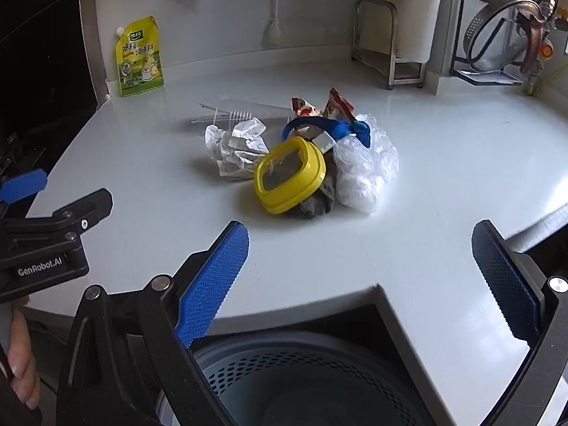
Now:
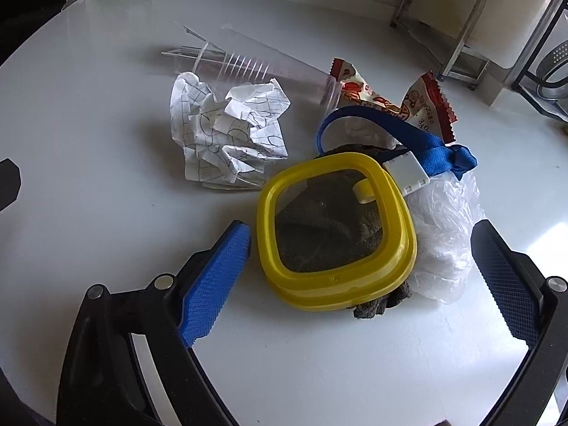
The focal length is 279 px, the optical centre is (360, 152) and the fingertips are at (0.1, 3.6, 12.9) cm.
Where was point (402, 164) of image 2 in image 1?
[320, 138]
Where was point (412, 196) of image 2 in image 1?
[330, 152]
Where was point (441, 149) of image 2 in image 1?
[343, 125]
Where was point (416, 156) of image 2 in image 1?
[328, 132]
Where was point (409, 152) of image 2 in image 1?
[324, 131]
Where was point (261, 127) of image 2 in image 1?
[252, 140]
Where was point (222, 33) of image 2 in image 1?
[224, 102]
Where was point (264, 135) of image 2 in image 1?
[254, 144]
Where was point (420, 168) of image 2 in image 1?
[330, 137]
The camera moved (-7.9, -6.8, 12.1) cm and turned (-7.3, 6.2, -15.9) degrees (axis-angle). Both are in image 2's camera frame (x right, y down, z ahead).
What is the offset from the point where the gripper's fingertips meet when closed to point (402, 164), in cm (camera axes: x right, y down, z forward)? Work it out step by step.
Match in image 1: (320, 138)
Lens distortion: small
Without the rotation = (320, 138) rotated by (7.3, -6.2, 15.9) degrees = (299, 86)
Parallax in x = 299 - 402 = -103 px
Pixels from centre = 299 - 360 = -61 px
Depth = (focal length * move right - pixels from centre * move ahead) / parallax = (279 * (-7.9) - (-61) * 12.1) / (-103) = (-2204.1 - (-738.1)) / (-103) = -1466 / (-103) = 14.2 cm
Right of the camera = (x - centre x) * depth / focal length = (402 - 360) * 14.2 / 279 = 2.1 cm
Down from the camera = (y - centre y) * depth / focal length = (164 - 152) * 14.2 / 279 = 0.6 cm
From the fingertips = (right, down, depth) - fingertips = (2.1, 0.6, 14.2) - (0.1, 3.6, 12.9) = (2.0, -3.0, 1.3) cm
Would closing now pinch that exact spot? no
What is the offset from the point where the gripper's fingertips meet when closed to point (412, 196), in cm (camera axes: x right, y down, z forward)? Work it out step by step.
Match in image 1: (330, 152)
Lens distortion: small
Without the rotation = (330, 152) rotated by (7.3, -6.2, 15.9) degrees = (305, 104)
Parallax in x = 305 - 412 = -107 px
Pixels from centre = 305 - 360 = -55 px
Depth = (focal length * move right - pixels from centre * move ahead) / parallax = (279 * (-7.9) - (-55) * 12.1) / (-107) = (-2204.1 - (-665.5)) / (-107) = -1538.6 / (-107) = 14.4 cm
Right of the camera = (x - centre x) * depth / focal length = (412 - 360) * 14.4 / 279 = 2.7 cm
Down from the camera = (y - centre y) * depth / focal length = (196 - 152) * 14.4 / 279 = 2.3 cm
From the fingertips = (right, down, depth) - fingertips = (2.7, 2.3, 14.4) - (0.1, 3.6, 12.9) = (2.6, -1.3, 1.5) cm
Would closing now pinch that exact spot? no
